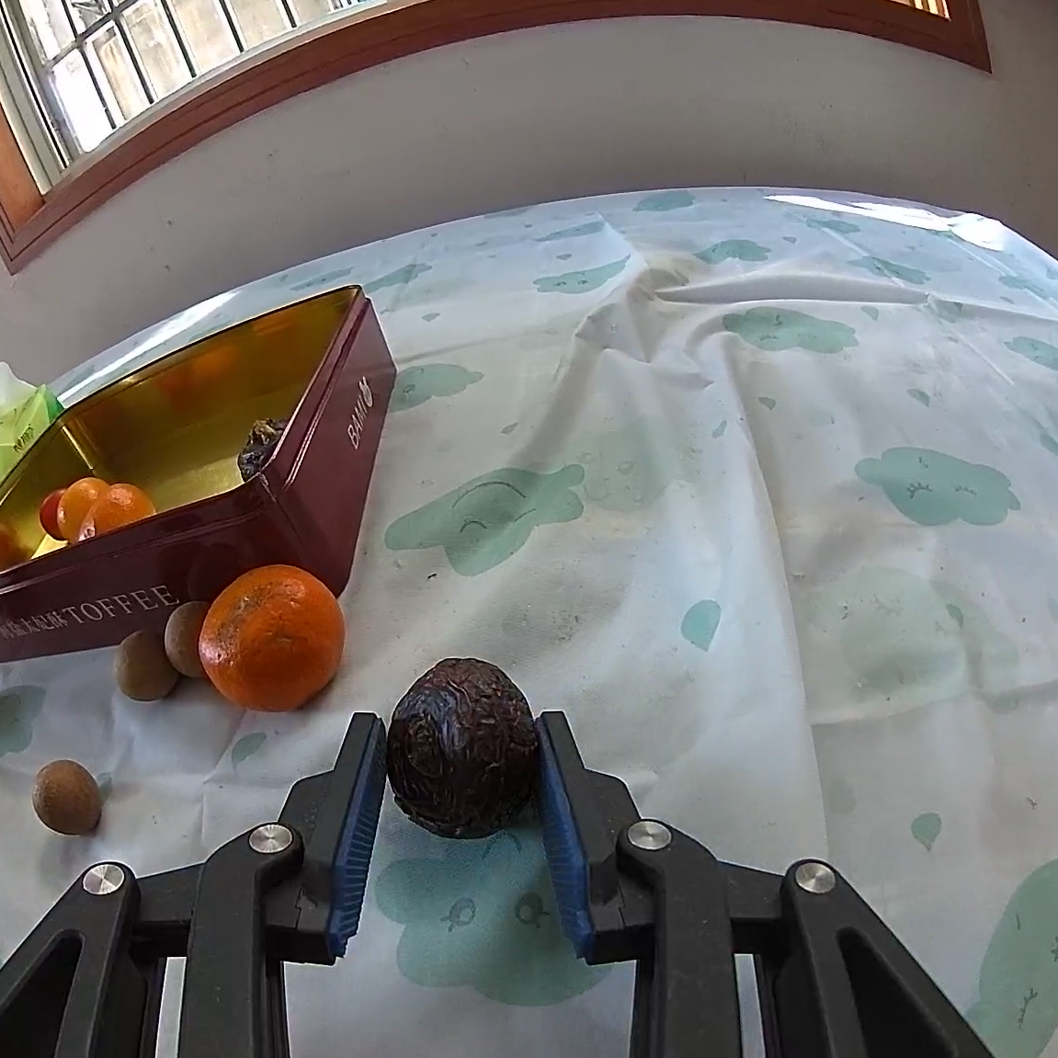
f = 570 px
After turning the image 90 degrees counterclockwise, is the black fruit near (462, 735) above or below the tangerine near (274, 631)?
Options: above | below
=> above
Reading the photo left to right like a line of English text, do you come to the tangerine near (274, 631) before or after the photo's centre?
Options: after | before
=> before
